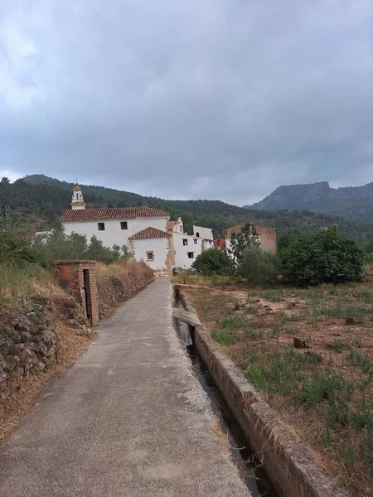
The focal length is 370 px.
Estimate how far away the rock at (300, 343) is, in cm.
657.0
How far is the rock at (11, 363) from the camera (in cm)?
434.8
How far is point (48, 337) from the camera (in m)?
5.586
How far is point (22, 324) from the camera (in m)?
4.906
